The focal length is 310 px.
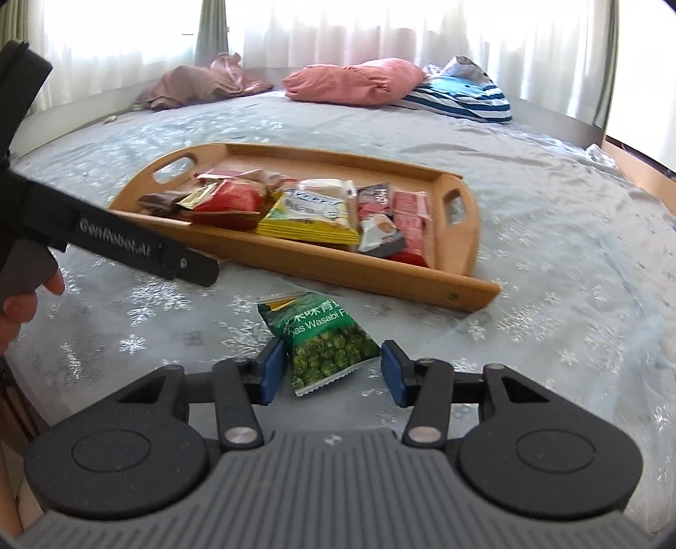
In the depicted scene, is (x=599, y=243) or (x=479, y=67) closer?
(x=599, y=243)

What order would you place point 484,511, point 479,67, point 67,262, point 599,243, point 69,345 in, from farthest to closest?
1. point 479,67
2. point 599,243
3. point 67,262
4. point 69,345
5. point 484,511

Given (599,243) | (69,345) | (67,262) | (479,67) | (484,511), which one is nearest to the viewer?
(484,511)

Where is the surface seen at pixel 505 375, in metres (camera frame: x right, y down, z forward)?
(0.050, 0.031, 0.079)

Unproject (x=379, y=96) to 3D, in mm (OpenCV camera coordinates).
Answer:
(158, -617, 999)

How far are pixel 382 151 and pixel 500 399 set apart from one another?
1.615ft

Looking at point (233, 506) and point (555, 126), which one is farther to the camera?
point (555, 126)

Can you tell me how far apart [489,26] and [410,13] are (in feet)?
1.36

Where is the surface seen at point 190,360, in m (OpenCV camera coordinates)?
(-0.079, 0.050, 0.156)

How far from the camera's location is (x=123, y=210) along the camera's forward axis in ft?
0.88

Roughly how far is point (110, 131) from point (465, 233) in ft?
3.52

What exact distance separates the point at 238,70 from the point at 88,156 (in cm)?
120.0

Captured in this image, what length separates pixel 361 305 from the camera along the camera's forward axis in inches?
8.12

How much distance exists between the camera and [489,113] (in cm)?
107.5

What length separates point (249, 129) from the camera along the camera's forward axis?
1.957 feet

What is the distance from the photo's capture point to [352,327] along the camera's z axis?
0.466ft

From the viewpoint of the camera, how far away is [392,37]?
1319mm

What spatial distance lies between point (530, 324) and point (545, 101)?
1.68m

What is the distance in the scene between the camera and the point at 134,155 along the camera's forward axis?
47.2 cm

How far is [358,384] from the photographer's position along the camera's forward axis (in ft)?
0.47

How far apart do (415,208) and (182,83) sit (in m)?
1.33

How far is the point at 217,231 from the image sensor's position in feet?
0.74

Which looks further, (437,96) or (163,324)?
(437,96)
